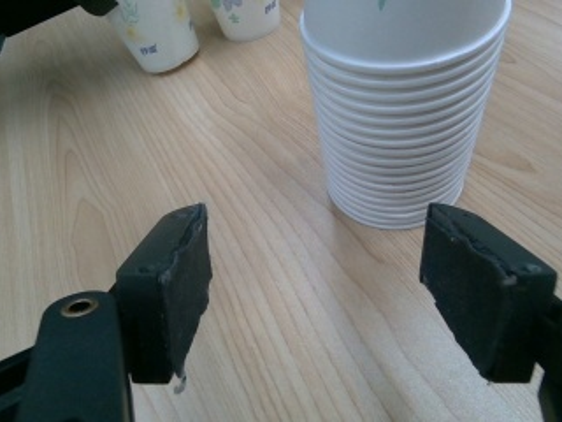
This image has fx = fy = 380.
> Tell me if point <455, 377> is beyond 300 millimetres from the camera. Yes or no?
no
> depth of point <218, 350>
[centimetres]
17.4 centimetres
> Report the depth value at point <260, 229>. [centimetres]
20.8 centimetres
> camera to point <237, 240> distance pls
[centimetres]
20.7 centimetres
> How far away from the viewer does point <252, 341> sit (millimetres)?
173 millimetres
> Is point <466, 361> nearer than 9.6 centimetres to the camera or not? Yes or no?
no
